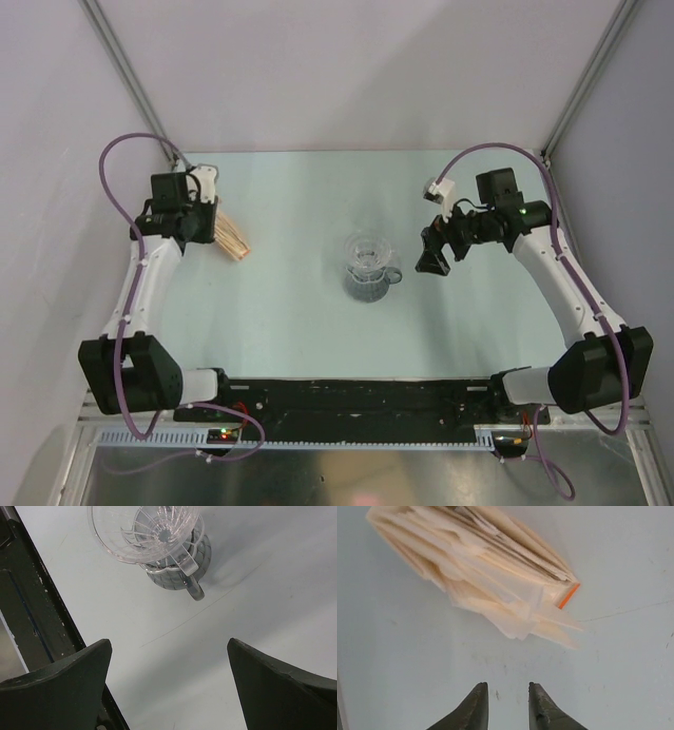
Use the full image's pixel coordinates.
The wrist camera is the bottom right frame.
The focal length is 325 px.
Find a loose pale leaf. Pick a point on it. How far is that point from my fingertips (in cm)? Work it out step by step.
Where the fingertips would meet: pixel (508, 689), depth ≈ 14.9 cm
Loose pale leaf: pixel (530, 621), depth ≈ 21.6 cm
Forward = object depth - fingertip depth = 21.6 - 14.9 = 6.7 cm
Right of the fingertips ≈ 1.4 cm
Down from the fingertips ≈ -3.8 cm
Distance = √(forward² + right² + down²) = √(6.7² + 1.4² + (-3.8)²) = 7.8 cm
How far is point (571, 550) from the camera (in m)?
0.30
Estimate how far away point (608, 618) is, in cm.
30.8
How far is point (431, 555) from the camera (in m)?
0.21
